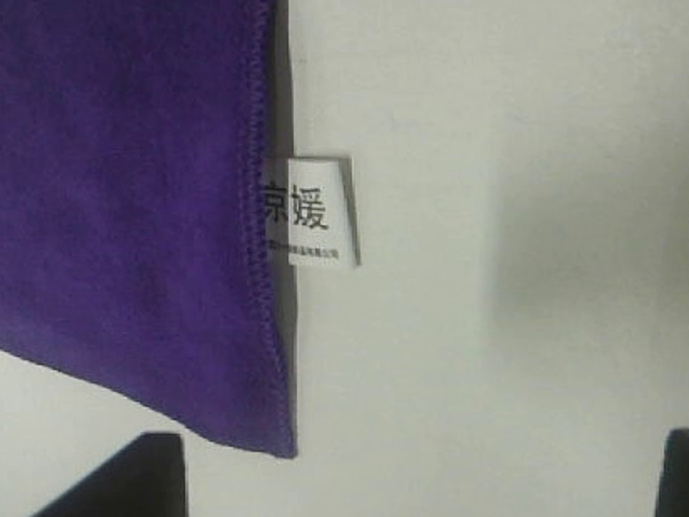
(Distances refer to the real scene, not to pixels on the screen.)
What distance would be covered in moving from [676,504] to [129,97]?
0.154 metres

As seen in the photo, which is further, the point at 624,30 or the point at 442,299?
the point at 442,299

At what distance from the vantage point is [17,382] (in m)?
0.282

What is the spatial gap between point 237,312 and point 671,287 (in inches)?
4.05

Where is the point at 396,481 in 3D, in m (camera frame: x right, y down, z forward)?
(0.012, 0.053, 0.198)

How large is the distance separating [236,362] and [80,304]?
5.8cm

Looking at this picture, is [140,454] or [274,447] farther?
[274,447]

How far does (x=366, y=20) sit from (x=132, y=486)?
0.102 m

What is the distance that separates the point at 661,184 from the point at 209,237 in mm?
106

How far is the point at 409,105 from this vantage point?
0.544 ft

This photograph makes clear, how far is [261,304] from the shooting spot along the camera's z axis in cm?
19.8

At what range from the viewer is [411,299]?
18.0 cm

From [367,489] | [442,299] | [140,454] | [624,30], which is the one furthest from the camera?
[367,489]

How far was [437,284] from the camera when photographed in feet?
0.573

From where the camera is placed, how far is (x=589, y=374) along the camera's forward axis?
0.524 ft

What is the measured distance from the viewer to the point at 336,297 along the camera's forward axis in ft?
0.630

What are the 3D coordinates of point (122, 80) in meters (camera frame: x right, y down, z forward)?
(-0.052, -0.042, 0.206)

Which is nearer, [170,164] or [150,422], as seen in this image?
[170,164]

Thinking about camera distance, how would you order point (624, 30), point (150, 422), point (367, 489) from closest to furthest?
point (624, 30), point (367, 489), point (150, 422)

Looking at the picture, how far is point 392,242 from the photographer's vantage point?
0.178 m

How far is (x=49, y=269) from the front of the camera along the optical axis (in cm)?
24.7

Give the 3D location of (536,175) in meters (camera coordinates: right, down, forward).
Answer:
(0.036, -0.016, 0.154)

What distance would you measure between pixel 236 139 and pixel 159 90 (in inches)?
1.10
